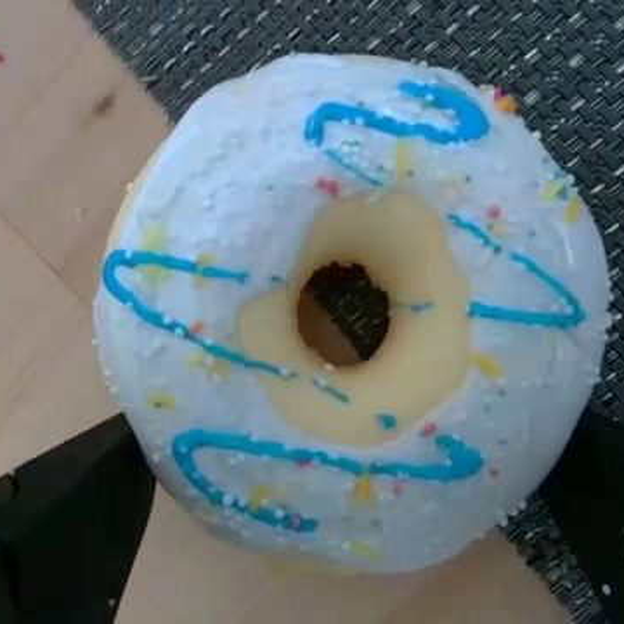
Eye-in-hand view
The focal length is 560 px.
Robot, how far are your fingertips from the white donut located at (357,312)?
0.020 m
